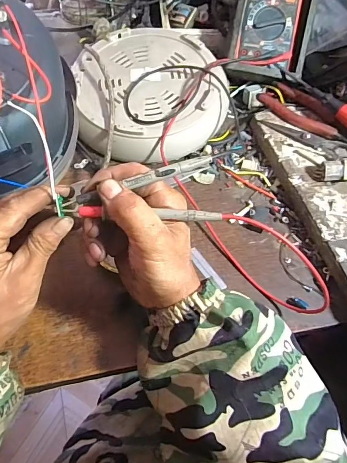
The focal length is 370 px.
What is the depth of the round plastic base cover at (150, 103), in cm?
50.0
